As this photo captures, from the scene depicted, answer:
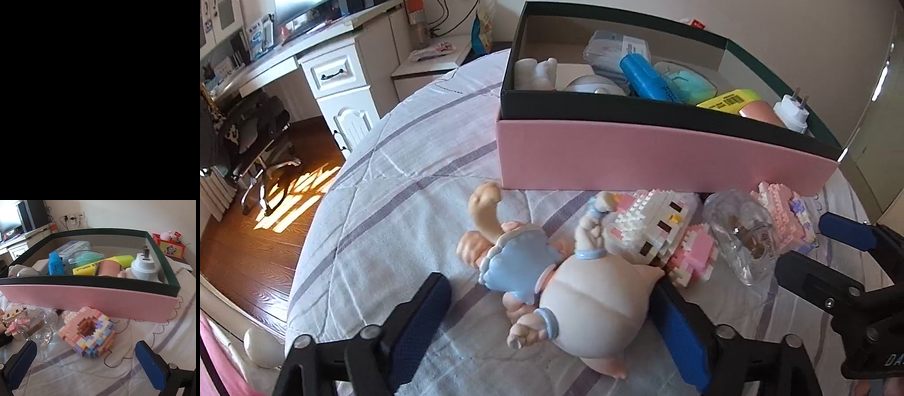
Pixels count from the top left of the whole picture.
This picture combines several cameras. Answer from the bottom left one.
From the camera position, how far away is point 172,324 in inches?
5.05

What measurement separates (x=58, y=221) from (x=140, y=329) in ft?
4.721

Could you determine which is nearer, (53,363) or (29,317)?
(53,363)

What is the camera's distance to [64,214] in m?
1.037

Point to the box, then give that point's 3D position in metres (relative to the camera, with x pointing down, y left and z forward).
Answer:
(88,296), at (-0.002, 0.011, 0.129)

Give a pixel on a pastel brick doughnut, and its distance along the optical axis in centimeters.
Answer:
(88, 332), 11.5 centimeters

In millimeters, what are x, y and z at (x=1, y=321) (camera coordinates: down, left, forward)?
(32, 143, 128)

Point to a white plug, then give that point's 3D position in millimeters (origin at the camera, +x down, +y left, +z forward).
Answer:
(144, 268), at (-38, -59, 135)

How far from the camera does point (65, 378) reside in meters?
0.094

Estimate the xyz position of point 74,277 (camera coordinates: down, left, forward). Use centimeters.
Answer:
(-2.2, 2.4, 11.8)

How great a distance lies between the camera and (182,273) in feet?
0.684

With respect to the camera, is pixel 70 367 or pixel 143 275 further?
pixel 143 275

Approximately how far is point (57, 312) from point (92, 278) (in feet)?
0.257

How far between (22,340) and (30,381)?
5.9cm

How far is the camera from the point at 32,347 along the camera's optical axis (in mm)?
87

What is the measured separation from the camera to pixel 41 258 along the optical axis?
0.877 ft

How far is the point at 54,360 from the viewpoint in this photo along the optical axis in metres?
0.108

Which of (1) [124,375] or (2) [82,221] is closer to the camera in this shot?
(1) [124,375]

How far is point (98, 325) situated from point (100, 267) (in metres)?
0.079

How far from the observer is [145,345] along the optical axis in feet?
0.304
